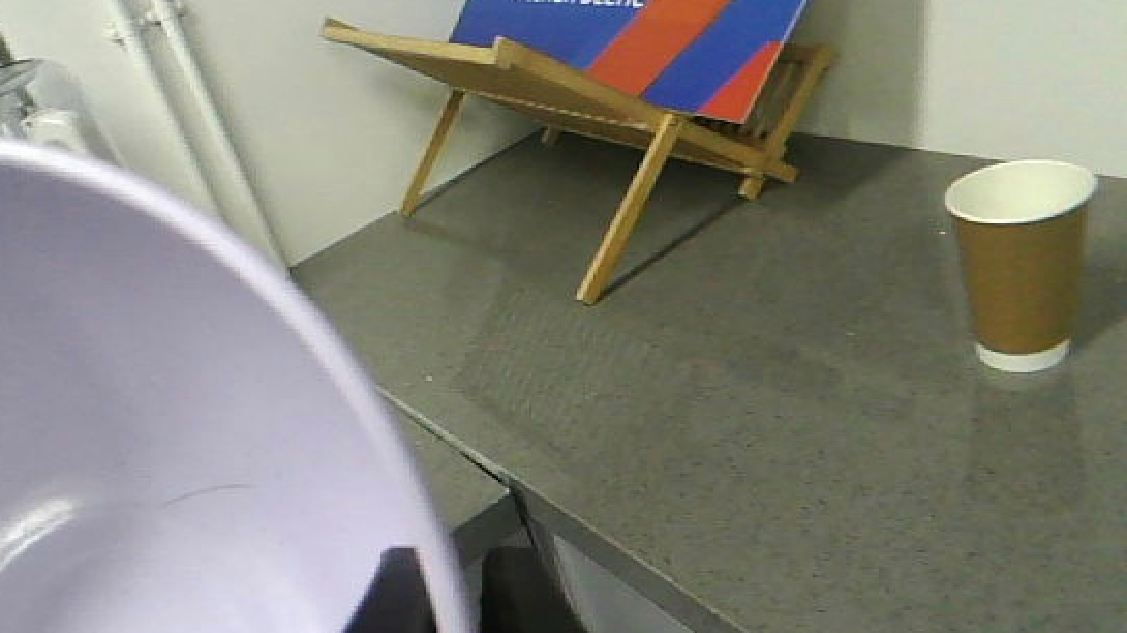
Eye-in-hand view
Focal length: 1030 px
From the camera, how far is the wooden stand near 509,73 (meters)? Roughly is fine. The depth is 0.92 m.
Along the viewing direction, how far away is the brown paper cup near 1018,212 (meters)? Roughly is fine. 0.74 m, roughly.
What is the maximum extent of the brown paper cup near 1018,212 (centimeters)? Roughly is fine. 15 cm or so.
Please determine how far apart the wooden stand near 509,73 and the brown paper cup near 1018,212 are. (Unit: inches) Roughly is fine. Roughly 17 in in a straight line.
